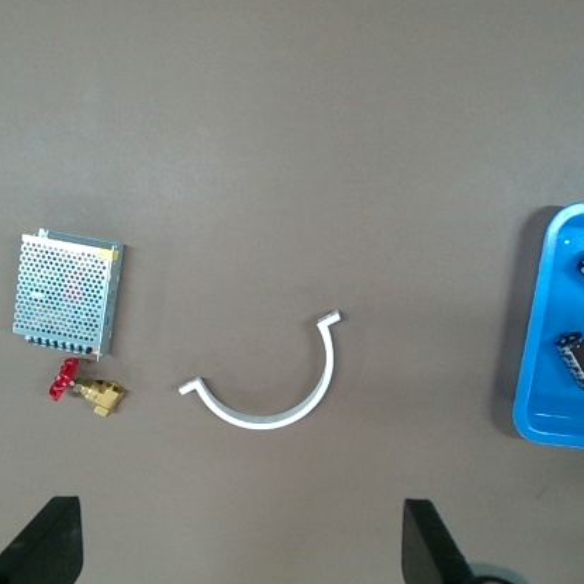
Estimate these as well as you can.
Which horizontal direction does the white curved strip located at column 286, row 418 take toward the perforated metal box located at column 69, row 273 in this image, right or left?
left
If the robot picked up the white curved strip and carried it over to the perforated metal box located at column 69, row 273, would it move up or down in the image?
up
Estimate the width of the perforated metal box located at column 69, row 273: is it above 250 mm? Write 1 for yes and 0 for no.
0
